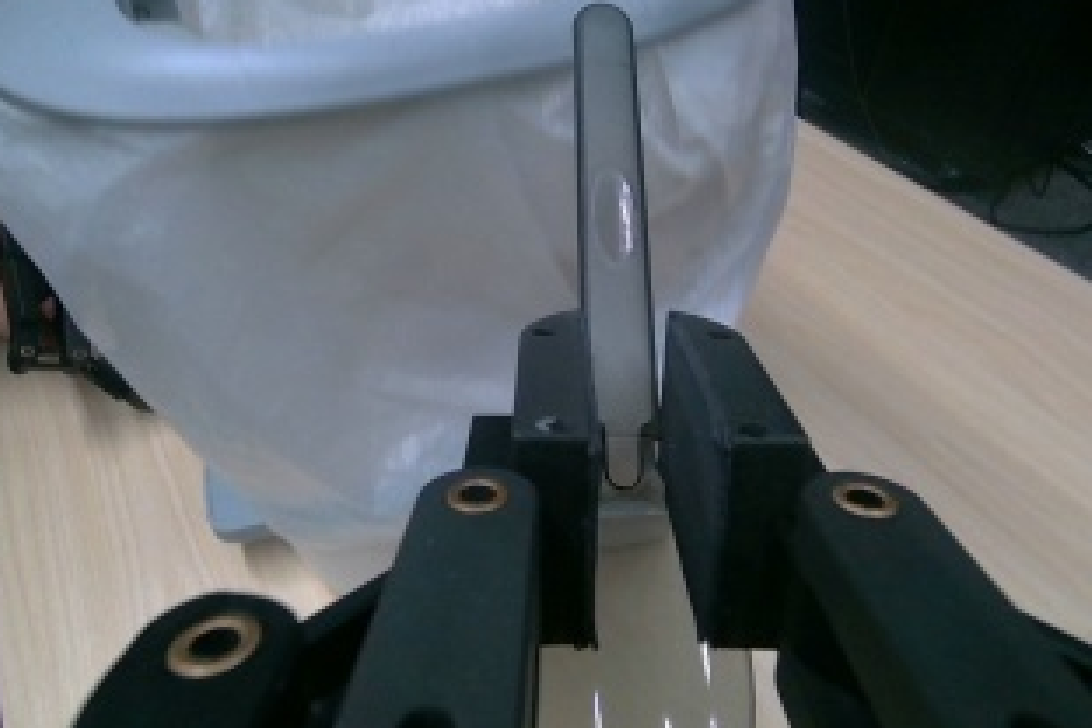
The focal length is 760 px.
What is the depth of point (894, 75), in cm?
158.9
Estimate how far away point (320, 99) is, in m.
0.15
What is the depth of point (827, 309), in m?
0.45
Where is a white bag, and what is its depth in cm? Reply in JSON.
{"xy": [386, 302], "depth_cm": 18.8}
